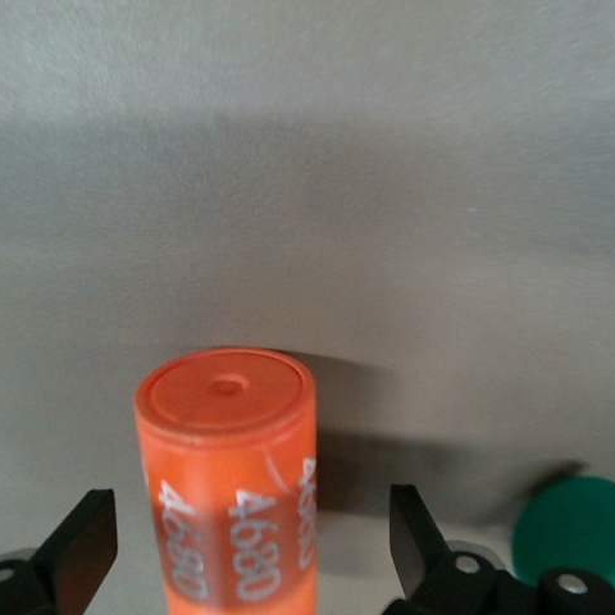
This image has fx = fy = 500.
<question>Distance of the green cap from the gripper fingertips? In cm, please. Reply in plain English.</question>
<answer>9.6 cm, roughly.</answer>
